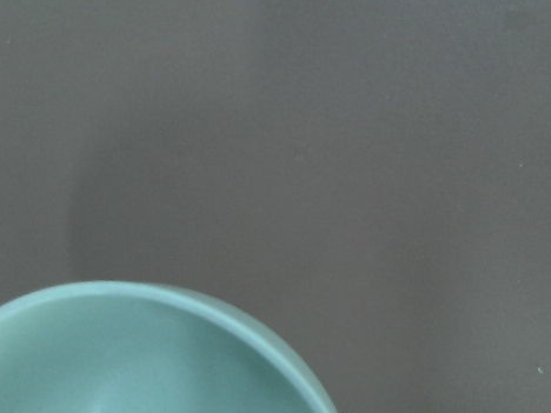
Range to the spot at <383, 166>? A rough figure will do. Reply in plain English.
The spot at <383, 166> sits about 0.25 m away.
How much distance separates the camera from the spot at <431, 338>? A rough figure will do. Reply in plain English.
About 0.24 m from the camera.
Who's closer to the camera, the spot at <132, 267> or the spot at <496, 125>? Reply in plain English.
The spot at <496, 125> is closer.
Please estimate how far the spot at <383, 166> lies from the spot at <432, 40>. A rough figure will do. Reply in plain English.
0.06 m or so.
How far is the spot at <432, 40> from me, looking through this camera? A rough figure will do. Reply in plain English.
0.24 m or so.
